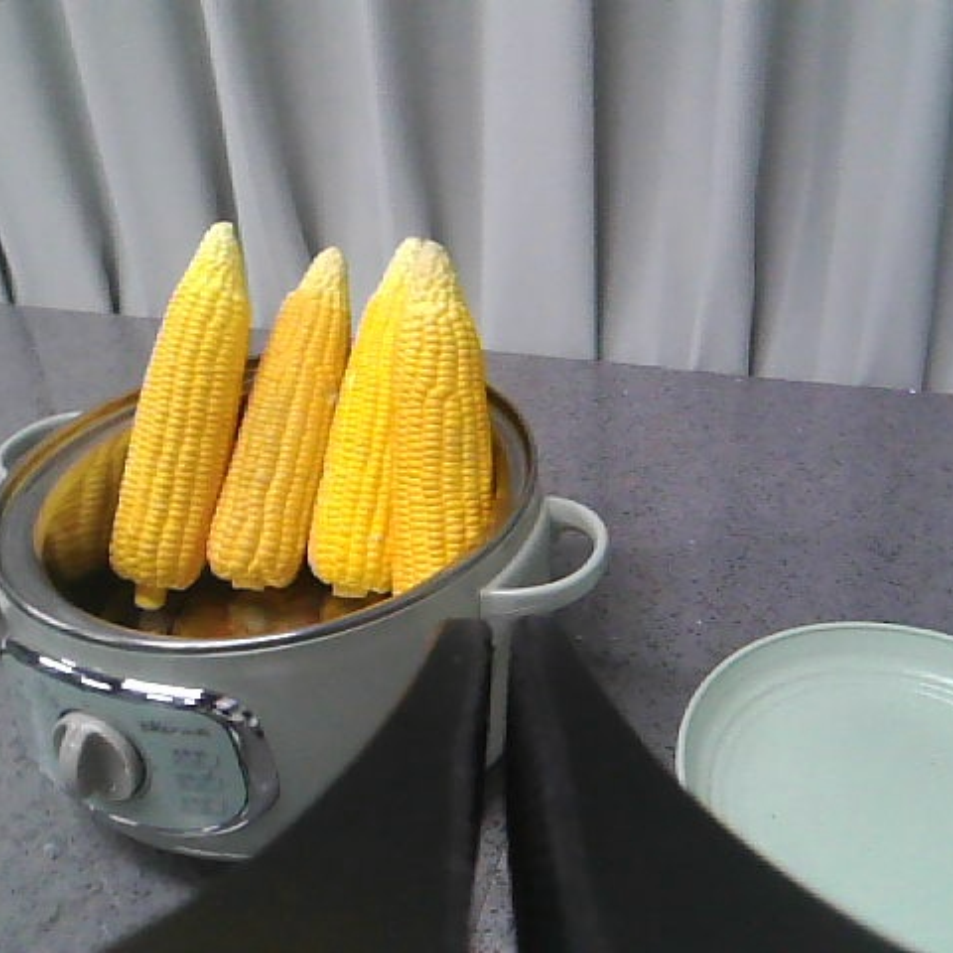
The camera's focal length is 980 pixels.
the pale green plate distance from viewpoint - 43.3 centimeters
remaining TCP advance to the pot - 18.6 centimeters
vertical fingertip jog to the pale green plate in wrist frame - down 22.0 centimeters
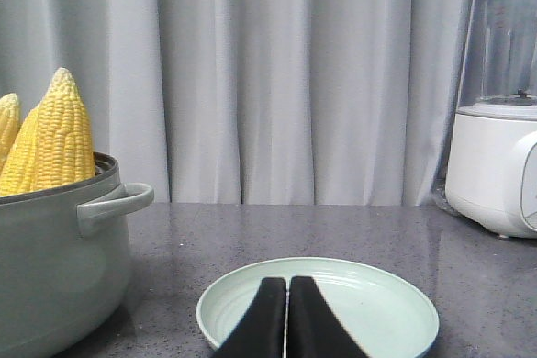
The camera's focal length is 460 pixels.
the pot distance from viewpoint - 31.5 centimeters
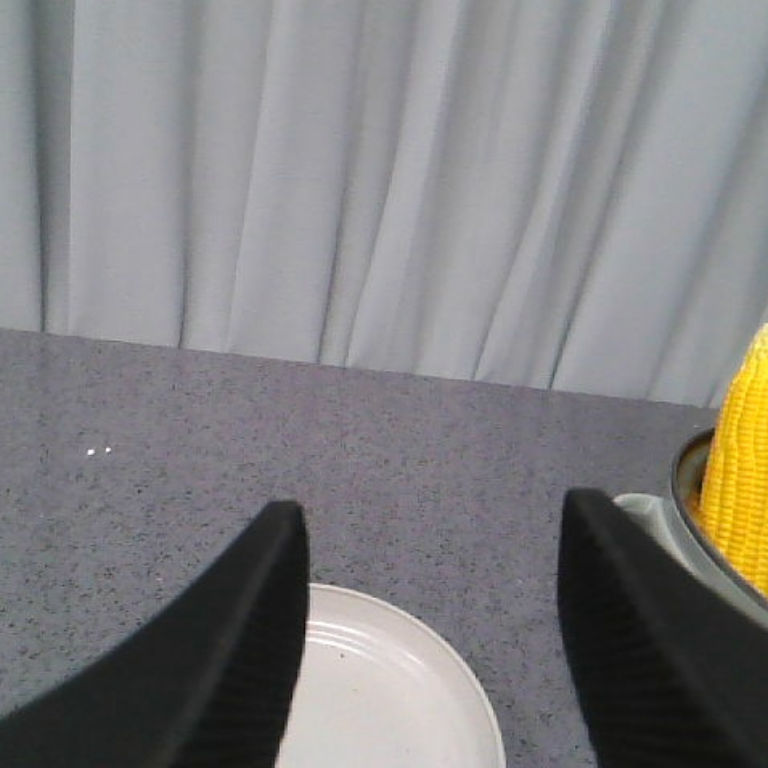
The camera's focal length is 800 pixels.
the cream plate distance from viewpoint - 42.7 centimeters
